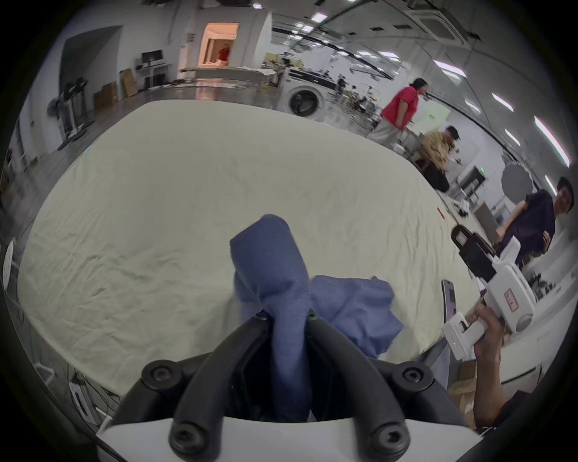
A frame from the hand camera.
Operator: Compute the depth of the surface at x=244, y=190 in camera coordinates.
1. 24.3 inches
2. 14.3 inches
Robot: 2
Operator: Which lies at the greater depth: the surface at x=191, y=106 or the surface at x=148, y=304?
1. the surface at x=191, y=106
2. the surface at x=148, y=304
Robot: 1
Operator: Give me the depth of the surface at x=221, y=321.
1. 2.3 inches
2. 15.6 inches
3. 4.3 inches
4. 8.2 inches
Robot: 4
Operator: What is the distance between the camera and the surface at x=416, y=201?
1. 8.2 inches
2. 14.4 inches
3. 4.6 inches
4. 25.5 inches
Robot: 4
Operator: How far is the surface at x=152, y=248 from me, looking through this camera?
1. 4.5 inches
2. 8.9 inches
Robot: 2
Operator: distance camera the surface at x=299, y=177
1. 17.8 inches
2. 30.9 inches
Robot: 1
